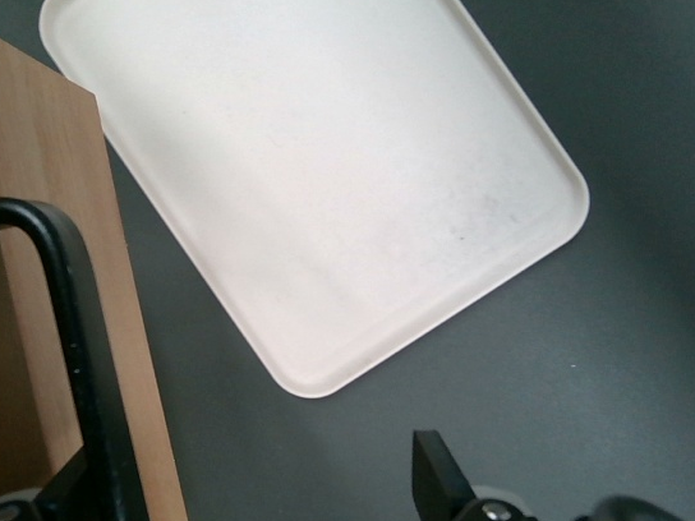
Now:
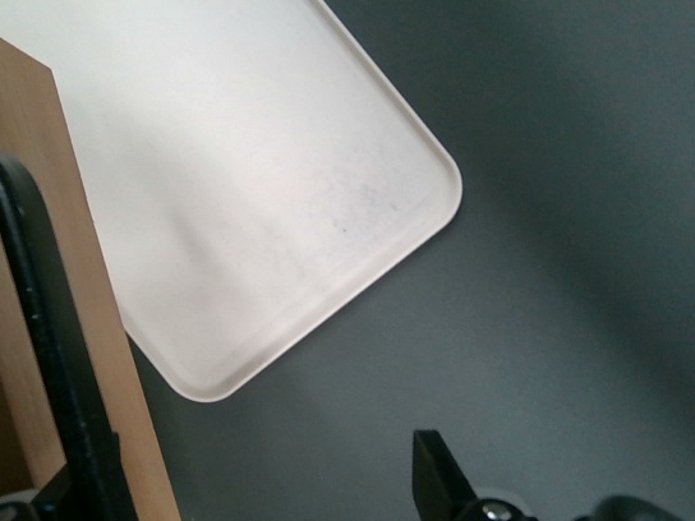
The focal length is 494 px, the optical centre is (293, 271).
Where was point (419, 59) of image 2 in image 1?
[554, 71]
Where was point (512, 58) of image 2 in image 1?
[653, 75]
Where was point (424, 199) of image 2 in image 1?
[547, 213]
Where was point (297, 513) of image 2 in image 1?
[386, 514]
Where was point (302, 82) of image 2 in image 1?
[431, 87]
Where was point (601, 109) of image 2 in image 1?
out of view
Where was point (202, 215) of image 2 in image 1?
[319, 212]
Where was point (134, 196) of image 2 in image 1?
[252, 189]
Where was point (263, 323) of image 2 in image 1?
[371, 324]
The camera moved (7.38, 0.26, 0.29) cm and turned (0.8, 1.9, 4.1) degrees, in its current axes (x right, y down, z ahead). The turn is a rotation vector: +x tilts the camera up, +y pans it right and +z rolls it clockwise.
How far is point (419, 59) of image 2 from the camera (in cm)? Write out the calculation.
Same point in image 1: (554, 71)
Lens distortion: small
Without the rotation = (554, 71) rotated by (-0.8, -1.9, -4.1) degrees = (518, 65)
Disparity in x = 518 - 419 = 99 px
Pixels from centre = 518 - 293 = 225 px
Depth = (focal length * move right - pixels from centre * move ahead) / disparity = (494 * 7.38 - 225 * 0.29) / 99 = (3645.72 - 65.25) / 99 = 3580.47 / 99 = 36.2 cm
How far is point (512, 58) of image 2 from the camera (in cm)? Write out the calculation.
Same point in image 1: (653, 75)
Lens distortion: small
Without the rotation = (653, 75) rotated by (-0.8, -1.9, -4.1) degrees = (612, 63)
Disparity in x = 612 - 512 = 100 px
Pixels from centre = 612 - 293 = 319 px
Depth = (focal length * move right - pixels from centre * move ahead) / disparity = (494 * 7.38 - 319 * 0.29) / 100 = (3645.72 - 92.51) / 100 = 3553.21 / 100 = 35.5 cm
